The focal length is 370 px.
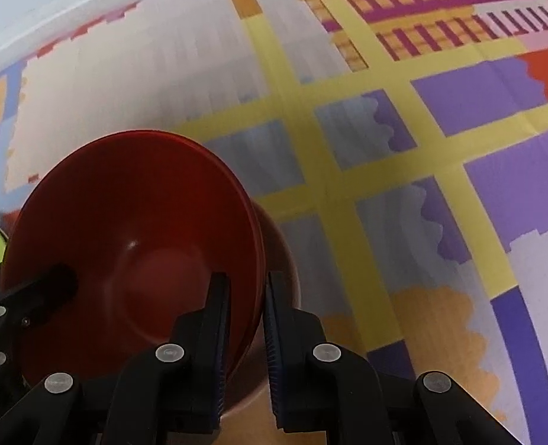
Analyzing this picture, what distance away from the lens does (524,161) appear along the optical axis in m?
0.225

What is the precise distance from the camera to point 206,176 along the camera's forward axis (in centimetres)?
14.4

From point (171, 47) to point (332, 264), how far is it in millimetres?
259

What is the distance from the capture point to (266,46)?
0.300 meters

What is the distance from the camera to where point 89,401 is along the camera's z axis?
0.068 metres

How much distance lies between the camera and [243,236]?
136mm

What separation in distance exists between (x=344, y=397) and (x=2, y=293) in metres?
0.132

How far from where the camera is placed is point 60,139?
0.297 meters

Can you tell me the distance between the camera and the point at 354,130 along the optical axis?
0.838ft

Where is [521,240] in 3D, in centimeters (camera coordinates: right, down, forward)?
(16.8, 1.7, 20.7)

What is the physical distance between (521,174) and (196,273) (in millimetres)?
231

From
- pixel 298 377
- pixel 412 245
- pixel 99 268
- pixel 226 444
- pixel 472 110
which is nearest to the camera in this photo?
pixel 298 377

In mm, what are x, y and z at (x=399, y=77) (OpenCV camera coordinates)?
(105, -115, 268)

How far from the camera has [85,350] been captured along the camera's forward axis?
0.143 m

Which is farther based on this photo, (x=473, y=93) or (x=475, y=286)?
(x=473, y=93)

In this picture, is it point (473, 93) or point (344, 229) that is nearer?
point (344, 229)

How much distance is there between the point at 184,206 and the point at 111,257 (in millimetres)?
49

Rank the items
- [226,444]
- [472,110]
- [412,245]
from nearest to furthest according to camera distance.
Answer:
[226,444]
[412,245]
[472,110]

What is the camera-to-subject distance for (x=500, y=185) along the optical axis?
223 millimetres

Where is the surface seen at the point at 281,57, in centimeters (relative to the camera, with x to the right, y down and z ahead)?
(0.9, -14.2, 29.2)

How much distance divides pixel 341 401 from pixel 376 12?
343 mm

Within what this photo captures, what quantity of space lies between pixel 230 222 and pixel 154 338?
2.78 inches

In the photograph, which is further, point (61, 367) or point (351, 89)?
point (351, 89)
